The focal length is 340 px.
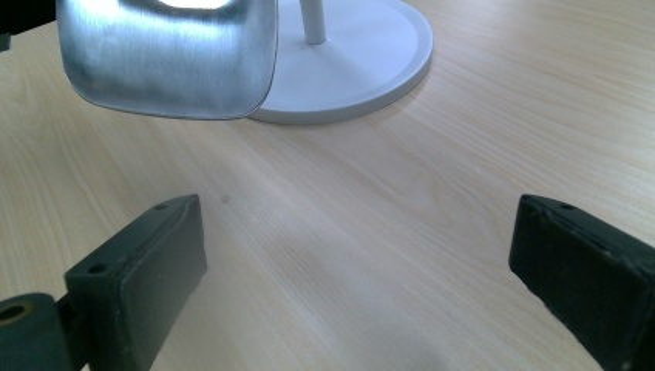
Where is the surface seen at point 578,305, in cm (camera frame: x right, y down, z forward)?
(5.4, 2.6, 7.2)

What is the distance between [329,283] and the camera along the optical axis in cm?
17.4

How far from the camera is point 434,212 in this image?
19.5 cm

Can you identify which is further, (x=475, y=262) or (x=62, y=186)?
(x=62, y=186)

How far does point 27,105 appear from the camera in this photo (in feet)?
1.01

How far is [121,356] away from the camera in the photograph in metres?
0.06

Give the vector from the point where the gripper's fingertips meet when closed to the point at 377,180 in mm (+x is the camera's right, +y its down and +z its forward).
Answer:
(23, -10, 102)

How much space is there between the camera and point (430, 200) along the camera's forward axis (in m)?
0.20

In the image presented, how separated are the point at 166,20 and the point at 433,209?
16.2 cm

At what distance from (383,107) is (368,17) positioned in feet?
0.41

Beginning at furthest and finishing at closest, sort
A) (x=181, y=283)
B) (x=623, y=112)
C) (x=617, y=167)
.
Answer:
(x=623, y=112) → (x=617, y=167) → (x=181, y=283)

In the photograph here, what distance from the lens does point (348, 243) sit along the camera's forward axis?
18.8cm

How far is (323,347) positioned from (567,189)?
16.6 cm

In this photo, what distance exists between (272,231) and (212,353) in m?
0.07

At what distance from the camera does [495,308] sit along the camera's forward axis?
15.9 centimetres

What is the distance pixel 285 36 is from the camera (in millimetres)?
318

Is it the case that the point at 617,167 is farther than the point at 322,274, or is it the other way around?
the point at 617,167

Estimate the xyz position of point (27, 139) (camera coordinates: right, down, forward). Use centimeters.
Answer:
(-24.7, -3.7, 27.5)

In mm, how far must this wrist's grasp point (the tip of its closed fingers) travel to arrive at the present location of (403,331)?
81

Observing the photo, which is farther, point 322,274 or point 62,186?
point 62,186

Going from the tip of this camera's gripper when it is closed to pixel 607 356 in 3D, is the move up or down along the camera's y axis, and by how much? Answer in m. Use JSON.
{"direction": "down", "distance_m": 0.027}

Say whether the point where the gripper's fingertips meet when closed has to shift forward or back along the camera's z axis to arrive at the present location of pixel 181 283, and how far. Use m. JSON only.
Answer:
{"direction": "back", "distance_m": 0.032}

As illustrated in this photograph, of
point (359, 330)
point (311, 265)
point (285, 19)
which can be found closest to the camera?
point (359, 330)

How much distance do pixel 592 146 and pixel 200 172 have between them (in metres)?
0.26

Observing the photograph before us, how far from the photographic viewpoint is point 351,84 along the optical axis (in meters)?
0.26

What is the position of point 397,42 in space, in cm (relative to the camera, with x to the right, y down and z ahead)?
(6.2, -12.4, 29.2)

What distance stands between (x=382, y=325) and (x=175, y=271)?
0.11m
